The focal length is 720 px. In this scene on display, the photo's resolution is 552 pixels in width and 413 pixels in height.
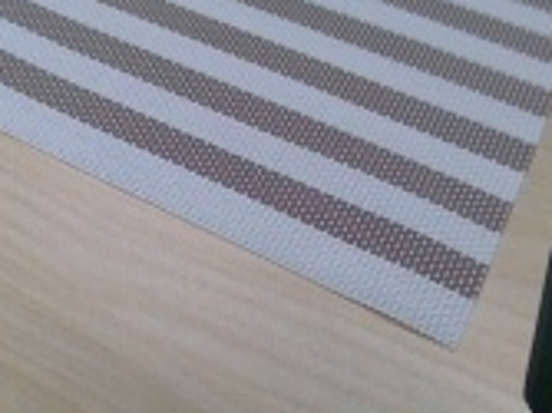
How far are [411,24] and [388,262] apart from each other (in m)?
0.090

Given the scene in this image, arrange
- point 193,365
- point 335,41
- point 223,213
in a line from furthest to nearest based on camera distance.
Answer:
1. point 335,41
2. point 223,213
3. point 193,365

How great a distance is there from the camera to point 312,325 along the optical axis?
0.180 meters

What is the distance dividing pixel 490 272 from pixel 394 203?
0.030 m

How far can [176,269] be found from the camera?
0.183m

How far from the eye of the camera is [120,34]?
22.5 cm

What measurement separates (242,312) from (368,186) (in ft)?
0.173

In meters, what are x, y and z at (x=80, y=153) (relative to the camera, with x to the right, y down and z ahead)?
(-0.055, -0.015, 0.198)

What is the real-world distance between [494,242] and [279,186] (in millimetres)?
58

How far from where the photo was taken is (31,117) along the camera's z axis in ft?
0.665

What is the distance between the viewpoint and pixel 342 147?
212mm

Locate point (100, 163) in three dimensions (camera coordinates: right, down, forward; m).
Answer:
(-0.049, -0.012, 0.198)

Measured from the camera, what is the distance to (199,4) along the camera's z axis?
0.237m

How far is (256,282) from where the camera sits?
18.5 cm

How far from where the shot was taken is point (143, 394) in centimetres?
16.5

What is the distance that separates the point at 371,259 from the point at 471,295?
26 millimetres

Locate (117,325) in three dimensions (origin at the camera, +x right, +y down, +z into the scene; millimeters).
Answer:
(-39, 29, 173)

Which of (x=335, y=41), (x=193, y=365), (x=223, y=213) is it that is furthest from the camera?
(x=335, y=41)

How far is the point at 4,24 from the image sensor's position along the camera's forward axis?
220 mm

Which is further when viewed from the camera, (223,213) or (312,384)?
(223,213)

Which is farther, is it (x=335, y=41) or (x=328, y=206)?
(x=335, y=41)

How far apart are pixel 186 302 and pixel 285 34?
9.9 cm
